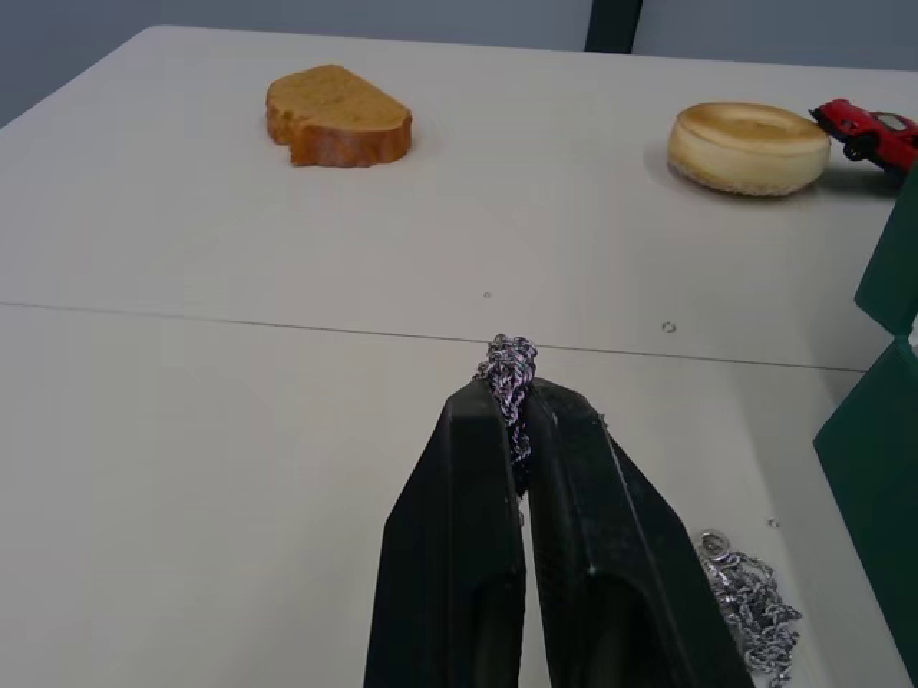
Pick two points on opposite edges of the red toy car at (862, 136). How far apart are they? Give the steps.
Actual size ≈ 2.9 cm
Endpoints: (856, 160), (870, 111)
Size in the image = √((870 − 856)² + (160 − 111)²) = 51 px
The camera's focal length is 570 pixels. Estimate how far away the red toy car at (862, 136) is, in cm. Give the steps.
Depth = focal length × actual size / size in the image = 570 × 2.9 / 51 = 32.4 cm
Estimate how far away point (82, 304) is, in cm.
26.6
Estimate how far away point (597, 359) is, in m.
0.248
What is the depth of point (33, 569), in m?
0.176
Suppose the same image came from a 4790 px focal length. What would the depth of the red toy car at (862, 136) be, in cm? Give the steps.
Depth = focal length × actual size / size in the image = 4790 × 2.9 / 51 = 272.4 cm
